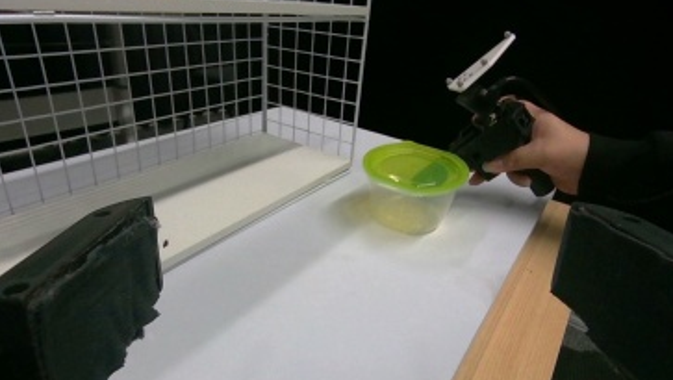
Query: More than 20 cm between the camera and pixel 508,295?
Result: Yep
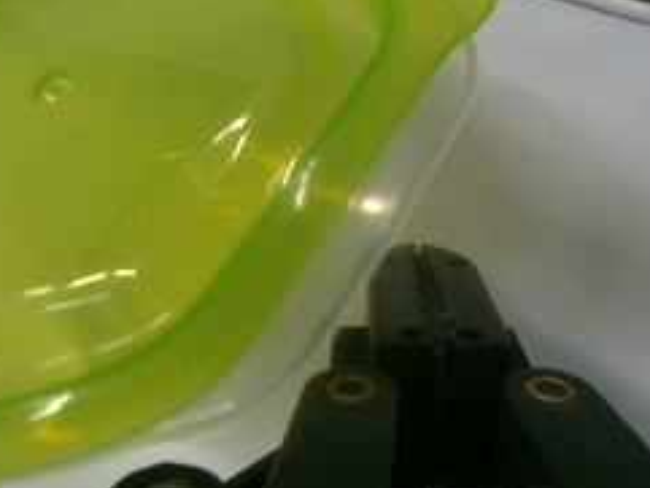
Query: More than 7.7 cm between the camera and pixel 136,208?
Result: Yep
